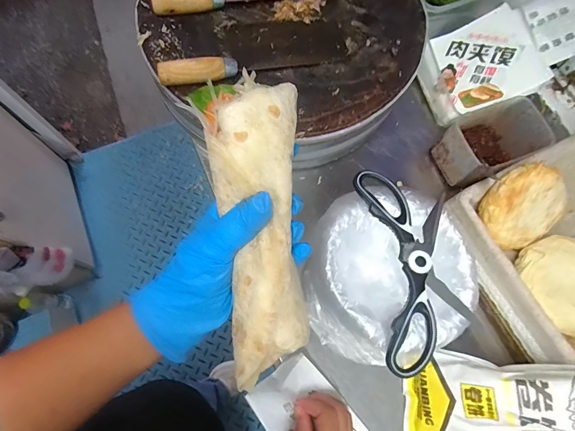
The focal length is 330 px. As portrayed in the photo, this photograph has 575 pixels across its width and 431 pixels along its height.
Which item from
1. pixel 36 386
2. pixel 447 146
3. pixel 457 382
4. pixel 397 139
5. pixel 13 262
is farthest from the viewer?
pixel 13 262

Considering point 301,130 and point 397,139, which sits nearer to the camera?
point 301,130

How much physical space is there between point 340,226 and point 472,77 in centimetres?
32.3

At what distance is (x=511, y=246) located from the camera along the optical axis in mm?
441

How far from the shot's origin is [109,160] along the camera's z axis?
4.284ft

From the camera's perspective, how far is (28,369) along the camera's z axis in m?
0.237

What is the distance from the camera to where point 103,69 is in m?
1.894

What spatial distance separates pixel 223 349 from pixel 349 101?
38.54 inches

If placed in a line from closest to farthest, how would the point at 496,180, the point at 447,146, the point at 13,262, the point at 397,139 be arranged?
the point at 496,180, the point at 447,146, the point at 397,139, the point at 13,262

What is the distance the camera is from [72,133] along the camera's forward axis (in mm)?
1697

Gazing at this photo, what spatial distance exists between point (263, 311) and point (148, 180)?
1236 millimetres

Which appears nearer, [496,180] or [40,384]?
[40,384]

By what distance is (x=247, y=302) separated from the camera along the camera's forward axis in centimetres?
23.5

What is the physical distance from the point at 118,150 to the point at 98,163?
0.098 m

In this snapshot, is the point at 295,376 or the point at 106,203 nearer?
the point at 295,376

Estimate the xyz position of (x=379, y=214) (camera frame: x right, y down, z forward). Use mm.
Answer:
(100, -1, 378)

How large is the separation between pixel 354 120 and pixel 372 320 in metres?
0.233

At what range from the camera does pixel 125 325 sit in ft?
0.874

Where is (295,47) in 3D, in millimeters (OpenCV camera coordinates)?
(9, -216, 430)

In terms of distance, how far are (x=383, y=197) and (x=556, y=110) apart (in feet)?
1.195

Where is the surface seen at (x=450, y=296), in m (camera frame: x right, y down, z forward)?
(0.166, 0.083, 0.361)

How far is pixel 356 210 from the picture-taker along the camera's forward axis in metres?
0.380

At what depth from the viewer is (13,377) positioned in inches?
9.17
